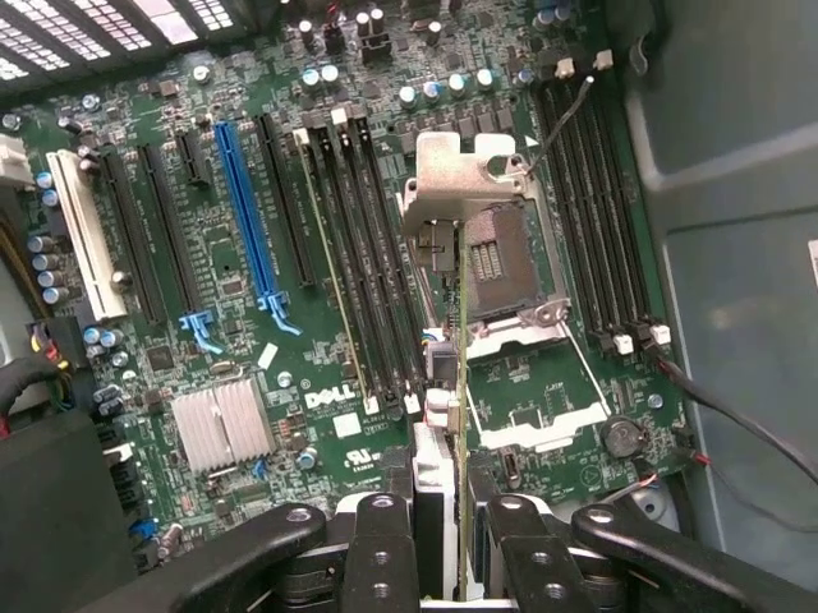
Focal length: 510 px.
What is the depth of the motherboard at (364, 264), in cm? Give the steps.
Actual size: about 30.8 cm
Edge pixels: (78, 321), (643, 210)
Size in the image = sqrt((643 - 78)^2 + (321 - 210)^2) = 576 px
Distance from the camera = focal length * actual size / size in the image = 510 * 30.8 / 576 = 27.3 cm
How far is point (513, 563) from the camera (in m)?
0.082
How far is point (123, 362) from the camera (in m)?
0.266
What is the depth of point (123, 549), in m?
0.244
